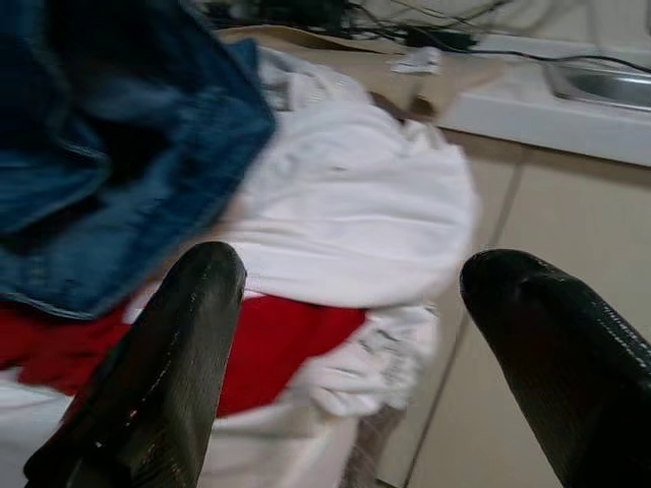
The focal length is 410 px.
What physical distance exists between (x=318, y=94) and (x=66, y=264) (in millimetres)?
227

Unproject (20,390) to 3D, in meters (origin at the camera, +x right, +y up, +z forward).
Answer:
(-0.133, -0.067, 0.181)

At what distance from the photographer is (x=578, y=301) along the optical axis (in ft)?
0.22

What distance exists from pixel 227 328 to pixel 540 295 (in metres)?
0.06

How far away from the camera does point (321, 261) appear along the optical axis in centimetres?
24.4

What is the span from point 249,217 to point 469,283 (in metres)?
0.17

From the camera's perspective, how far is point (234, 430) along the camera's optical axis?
22.2cm

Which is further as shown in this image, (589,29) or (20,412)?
(589,29)

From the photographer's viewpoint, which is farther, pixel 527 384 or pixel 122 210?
pixel 122 210

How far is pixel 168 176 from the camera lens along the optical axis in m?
0.20

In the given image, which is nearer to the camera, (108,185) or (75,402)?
(75,402)

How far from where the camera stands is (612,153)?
0.38 meters

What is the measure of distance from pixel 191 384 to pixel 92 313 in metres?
0.14

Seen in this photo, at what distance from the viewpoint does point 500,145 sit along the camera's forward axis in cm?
42.2

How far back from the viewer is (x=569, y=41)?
0.81 meters

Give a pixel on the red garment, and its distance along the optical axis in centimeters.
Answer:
(276, 341), 21.4 centimeters

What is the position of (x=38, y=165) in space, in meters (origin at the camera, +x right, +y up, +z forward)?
(-0.131, 0.034, 0.189)

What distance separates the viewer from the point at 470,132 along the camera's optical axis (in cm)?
41.2
